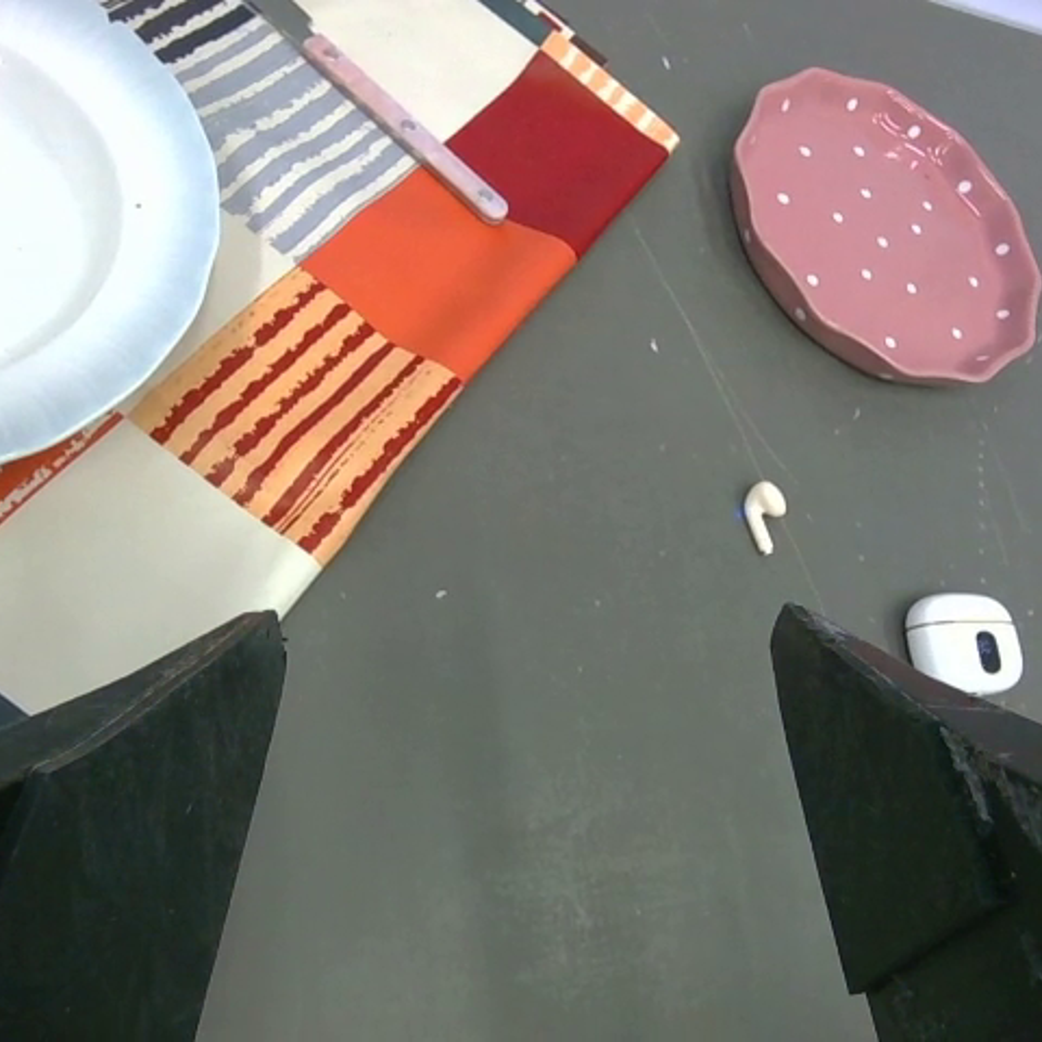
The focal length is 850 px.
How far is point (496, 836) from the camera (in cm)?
29.2
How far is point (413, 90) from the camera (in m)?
0.387
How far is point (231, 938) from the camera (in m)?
0.255
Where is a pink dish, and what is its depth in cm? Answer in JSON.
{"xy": [882, 233], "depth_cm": 46.0}
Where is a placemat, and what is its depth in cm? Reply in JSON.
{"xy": [57, 569], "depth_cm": 27.0}
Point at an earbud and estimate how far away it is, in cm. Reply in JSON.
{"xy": [765, 500], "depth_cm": 37.0}
